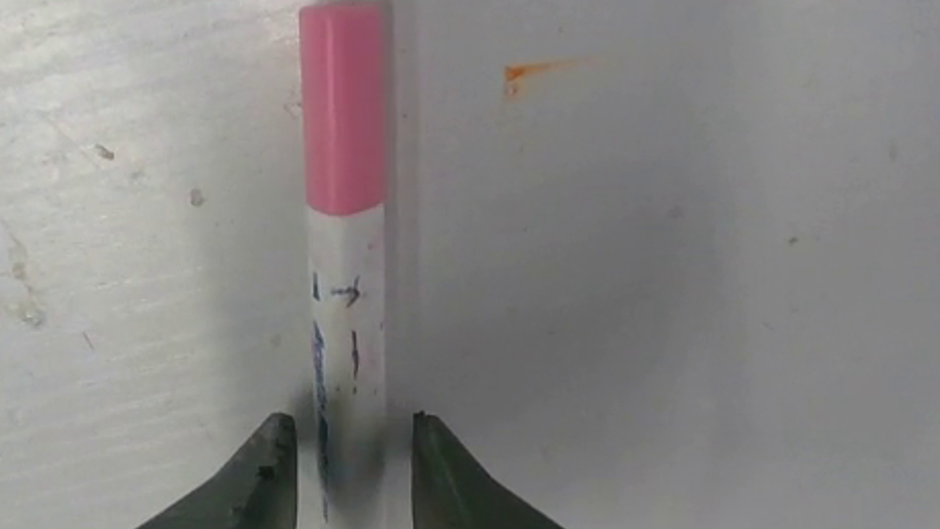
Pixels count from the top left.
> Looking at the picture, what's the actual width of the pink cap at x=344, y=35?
About 1.2cm
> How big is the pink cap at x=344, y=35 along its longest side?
About 3.1cm
